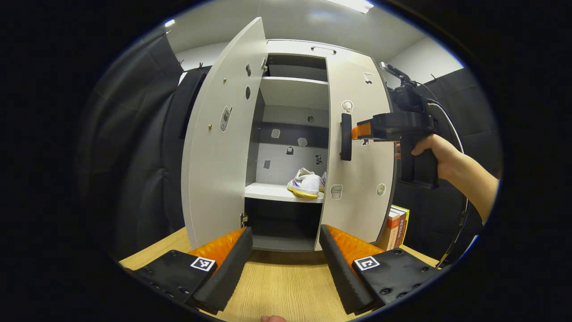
Quick check: the shoe at <302, 186> wider than 10 cm?
=> no
Estimate the camera's range to the shoe at <302, 186>. [centimetres]
=> I'd estimate 39.7 cm.
